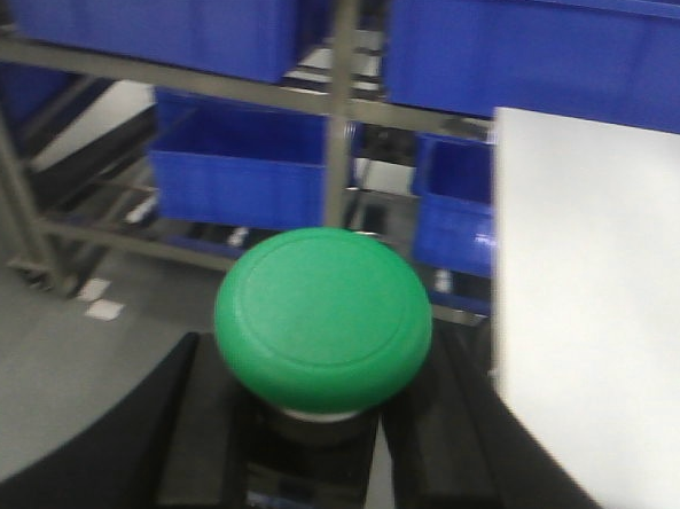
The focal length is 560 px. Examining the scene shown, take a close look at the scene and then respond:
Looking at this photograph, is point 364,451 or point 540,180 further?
point 540,180

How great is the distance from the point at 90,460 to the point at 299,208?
1.12 metres

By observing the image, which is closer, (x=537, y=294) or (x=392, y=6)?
(x=537, y=294)

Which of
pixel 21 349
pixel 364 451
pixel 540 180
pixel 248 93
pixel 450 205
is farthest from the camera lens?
pixel 21 349

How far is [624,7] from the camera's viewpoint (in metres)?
0.69

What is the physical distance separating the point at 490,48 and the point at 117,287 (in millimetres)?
1098

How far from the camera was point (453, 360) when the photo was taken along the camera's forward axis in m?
0.11

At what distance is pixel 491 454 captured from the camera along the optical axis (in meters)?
0.08

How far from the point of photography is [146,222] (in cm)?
125.0

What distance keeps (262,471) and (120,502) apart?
0.05m

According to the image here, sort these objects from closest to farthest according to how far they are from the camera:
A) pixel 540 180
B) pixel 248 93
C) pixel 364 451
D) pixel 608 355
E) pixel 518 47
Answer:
pixel 364 451, pixel 608 355, pixel 540 180, pixel 518 47, pixel 248 93

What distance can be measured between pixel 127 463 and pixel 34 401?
1316 mm

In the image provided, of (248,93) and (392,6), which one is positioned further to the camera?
(248,93)

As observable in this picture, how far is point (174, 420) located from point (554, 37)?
0.76 meters

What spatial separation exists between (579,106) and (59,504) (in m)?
0.81

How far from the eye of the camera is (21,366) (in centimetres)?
126.2

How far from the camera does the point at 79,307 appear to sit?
1386 mm

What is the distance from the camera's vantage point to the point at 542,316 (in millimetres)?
473

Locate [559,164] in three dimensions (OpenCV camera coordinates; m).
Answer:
(0.240, -0.100, 0.633)

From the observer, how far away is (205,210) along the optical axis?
1.24 m

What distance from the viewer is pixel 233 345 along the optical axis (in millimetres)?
90

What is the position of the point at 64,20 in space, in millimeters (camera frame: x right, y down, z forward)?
(-421, -359, 845)

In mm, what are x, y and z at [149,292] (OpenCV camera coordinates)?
(-483, 97, 1438)
